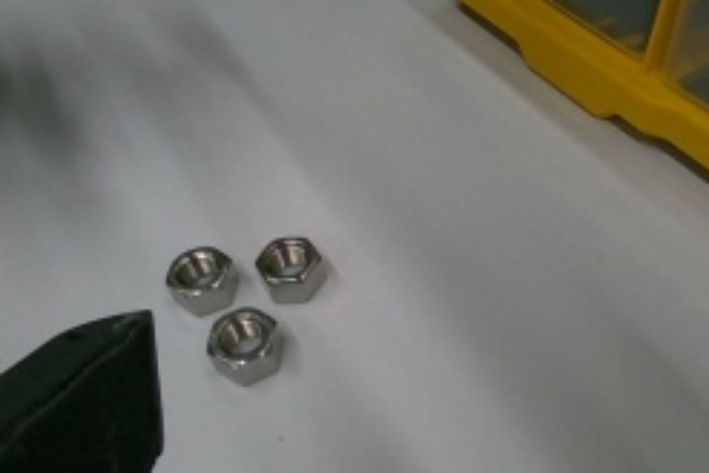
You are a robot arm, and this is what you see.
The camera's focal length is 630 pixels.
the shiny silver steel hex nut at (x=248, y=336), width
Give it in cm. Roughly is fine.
2
